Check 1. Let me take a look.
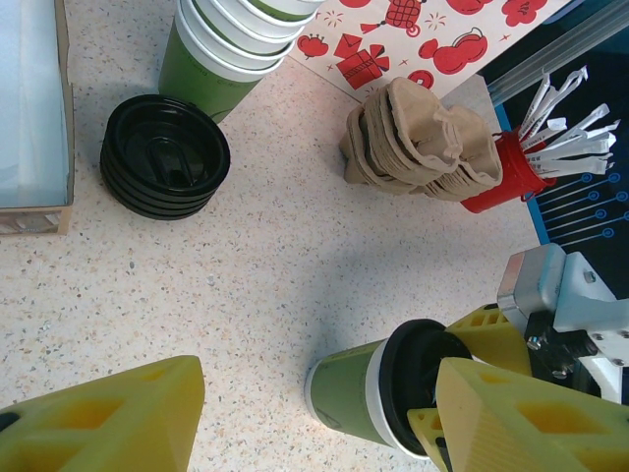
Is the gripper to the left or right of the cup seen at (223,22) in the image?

right

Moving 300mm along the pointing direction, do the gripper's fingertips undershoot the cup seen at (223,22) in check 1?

No

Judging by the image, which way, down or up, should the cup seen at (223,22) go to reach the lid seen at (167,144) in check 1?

down

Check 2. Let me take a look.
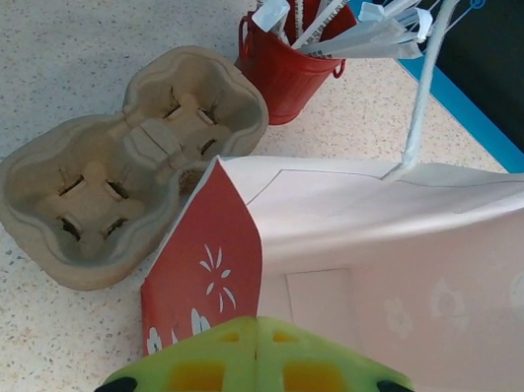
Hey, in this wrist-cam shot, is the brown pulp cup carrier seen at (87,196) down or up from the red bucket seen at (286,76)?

down

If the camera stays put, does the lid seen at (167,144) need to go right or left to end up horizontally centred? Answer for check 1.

right

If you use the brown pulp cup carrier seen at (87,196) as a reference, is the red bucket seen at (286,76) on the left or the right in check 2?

right

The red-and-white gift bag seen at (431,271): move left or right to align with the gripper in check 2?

left

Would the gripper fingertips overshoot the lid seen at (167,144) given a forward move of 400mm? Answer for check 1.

Yes

